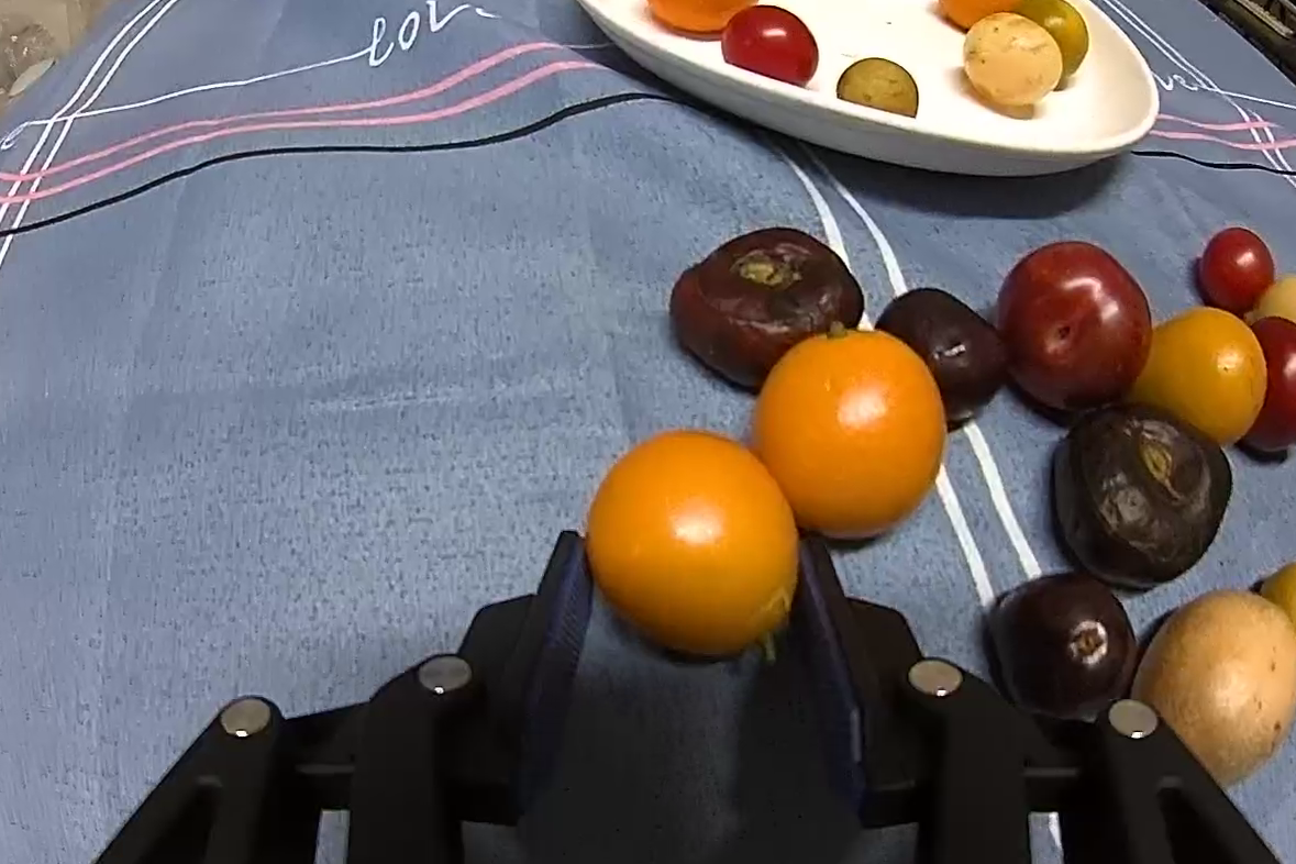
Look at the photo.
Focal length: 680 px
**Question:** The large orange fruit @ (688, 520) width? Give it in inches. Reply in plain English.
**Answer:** The physical width of the large orange fruit @ (688, 520) comes out to 1.3 in.

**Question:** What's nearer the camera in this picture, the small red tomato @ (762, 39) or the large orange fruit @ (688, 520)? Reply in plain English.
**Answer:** Comparing the small red tomato @ (762, 39) with the large orange fruit @ (688, 520), the nearer to the camera is the large orange fruit.

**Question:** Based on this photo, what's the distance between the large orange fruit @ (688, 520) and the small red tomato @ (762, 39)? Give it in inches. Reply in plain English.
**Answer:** The 3D distance between the large orange fruit @ (688, 520) and the small red tomato @ (762, 39) comes to 6.2 in.

